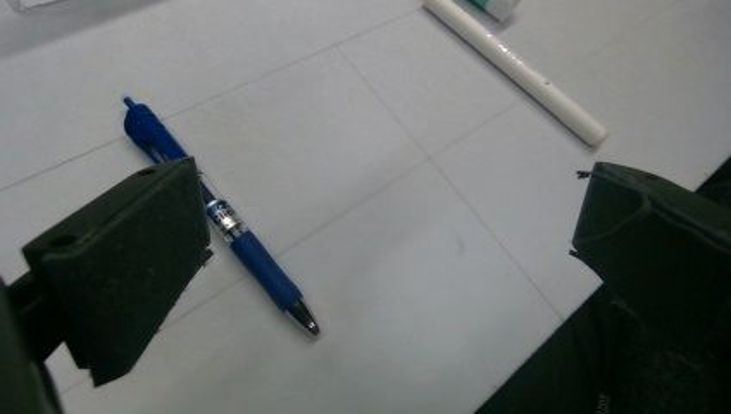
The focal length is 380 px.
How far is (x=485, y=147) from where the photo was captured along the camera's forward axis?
0.712 ft

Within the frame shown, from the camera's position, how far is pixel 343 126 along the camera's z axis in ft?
0.68

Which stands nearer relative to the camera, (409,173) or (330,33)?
(409,173)

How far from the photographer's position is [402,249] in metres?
0.19

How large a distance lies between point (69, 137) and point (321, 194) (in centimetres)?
12.4

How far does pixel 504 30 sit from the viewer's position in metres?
0.26

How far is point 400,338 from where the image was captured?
0.17m

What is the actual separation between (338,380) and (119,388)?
0.281 feet

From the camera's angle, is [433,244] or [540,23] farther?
[540,23]

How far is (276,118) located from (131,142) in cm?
7.2

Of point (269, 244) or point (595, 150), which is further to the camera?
point (595, 150)

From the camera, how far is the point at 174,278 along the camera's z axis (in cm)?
7.7

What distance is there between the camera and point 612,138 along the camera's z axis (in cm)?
23.6

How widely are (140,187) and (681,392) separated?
0.27 m

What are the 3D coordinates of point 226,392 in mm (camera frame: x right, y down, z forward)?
(-56, 75, 150)

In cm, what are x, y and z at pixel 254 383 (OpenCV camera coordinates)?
(-4.6, 7.2, 15.3)

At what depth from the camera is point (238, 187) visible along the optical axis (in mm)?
184
